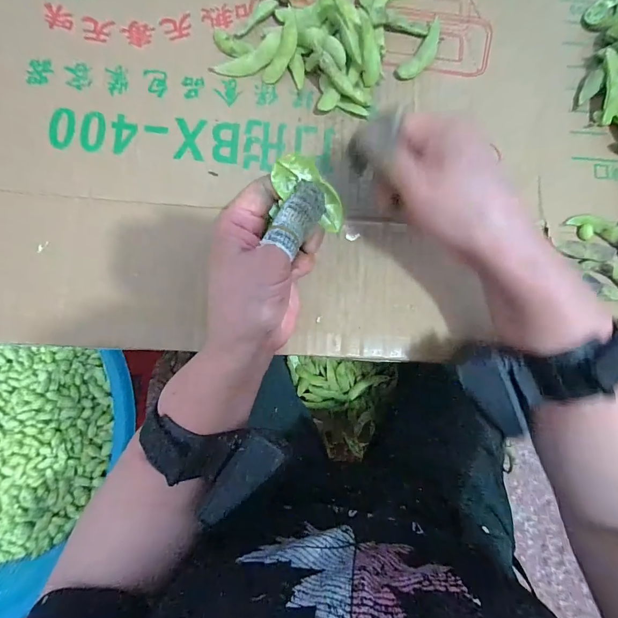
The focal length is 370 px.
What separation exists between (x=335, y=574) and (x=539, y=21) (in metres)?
0.493

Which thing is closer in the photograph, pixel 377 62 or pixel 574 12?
pixel 377 62

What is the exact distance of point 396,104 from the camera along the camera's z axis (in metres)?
0.322

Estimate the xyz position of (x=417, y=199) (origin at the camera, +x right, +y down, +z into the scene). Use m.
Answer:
(0.066, -0.066, 0.222)

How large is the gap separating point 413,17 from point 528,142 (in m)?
0.152

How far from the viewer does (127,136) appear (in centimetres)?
29.9

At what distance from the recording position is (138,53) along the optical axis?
0.304 meters

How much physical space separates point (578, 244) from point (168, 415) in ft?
1.152

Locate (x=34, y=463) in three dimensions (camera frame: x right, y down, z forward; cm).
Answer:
(-30.8, 17.4, 41.2)

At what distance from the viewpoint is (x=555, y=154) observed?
325mm

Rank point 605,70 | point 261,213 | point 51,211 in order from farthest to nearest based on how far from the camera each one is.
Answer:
point 605,70, point 51,211, point 261,213

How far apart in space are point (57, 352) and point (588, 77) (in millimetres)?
649

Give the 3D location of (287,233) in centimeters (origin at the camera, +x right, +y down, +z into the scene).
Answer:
(-1.3, -4.8, 23.3)

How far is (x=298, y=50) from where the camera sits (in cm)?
30.8

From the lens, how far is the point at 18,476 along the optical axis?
16.11 inches

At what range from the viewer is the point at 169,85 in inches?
11.99

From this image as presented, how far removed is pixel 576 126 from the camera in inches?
12.91

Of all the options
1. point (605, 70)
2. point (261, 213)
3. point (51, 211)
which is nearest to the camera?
point (261, 213)

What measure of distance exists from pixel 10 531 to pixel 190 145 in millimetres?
491

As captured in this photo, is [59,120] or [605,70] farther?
[605,70]

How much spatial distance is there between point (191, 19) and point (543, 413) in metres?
0.415

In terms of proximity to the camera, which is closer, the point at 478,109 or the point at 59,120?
the point at 59,120

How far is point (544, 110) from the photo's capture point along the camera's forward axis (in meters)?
0.328
